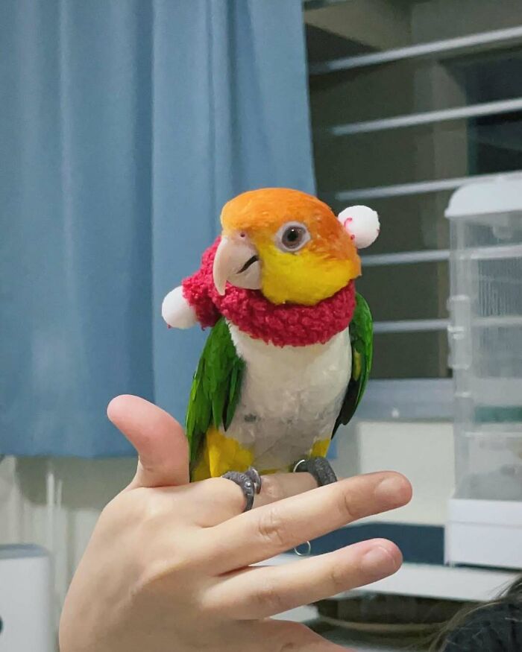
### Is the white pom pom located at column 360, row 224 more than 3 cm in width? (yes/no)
no

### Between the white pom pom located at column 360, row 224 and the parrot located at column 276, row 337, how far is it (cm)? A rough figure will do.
6 cm

